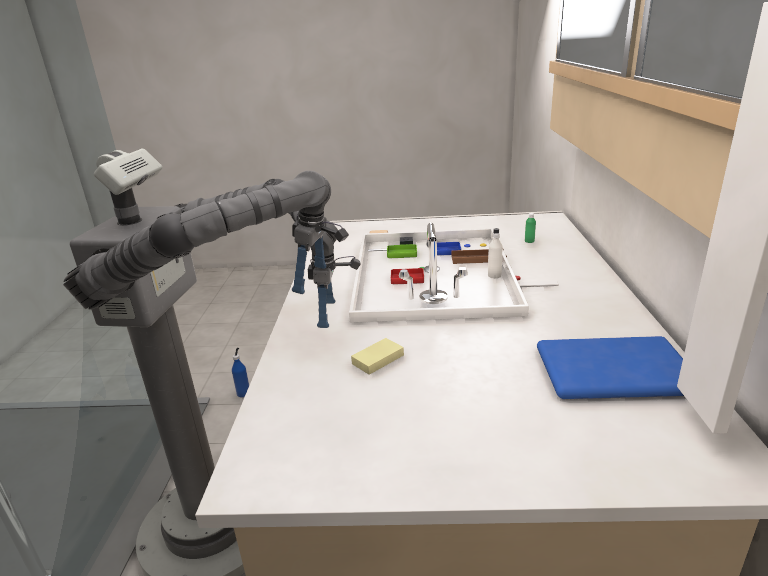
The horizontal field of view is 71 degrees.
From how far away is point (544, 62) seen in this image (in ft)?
9.992

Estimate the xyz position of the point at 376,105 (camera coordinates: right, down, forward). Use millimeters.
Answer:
(-56, -1353, 3971)

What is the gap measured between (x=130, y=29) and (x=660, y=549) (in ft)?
14.060

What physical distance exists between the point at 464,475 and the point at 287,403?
0.521m

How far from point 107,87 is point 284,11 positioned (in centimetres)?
144.8

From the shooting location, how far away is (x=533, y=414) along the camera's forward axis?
135.0 cm

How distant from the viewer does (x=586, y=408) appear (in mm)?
1360

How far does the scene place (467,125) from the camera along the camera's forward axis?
401.7 centimetres

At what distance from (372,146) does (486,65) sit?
1003mm

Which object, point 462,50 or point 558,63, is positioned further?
point 462,50

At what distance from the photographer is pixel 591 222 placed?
93.17 inches

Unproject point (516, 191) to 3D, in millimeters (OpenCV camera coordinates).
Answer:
(978, -713, 3955)

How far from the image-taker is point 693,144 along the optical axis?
1284 millimetres

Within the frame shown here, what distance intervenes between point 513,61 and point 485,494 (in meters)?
3.450

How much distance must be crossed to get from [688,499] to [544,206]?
2290 mm

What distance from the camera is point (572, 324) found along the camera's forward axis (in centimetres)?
173.3

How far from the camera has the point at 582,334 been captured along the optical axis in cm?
167.5

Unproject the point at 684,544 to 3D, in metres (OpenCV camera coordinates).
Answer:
(0.686, 0.586, 1.223)

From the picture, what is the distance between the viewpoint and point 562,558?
1254 millimetres

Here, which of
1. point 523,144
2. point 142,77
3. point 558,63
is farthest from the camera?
point 142,77

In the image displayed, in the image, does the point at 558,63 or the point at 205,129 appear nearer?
the point at 558,63

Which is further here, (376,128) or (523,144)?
(376,128)

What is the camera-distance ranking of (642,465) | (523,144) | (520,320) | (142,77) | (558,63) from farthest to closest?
(142,77), (523,144), (558,63), (520,320), (642,465)
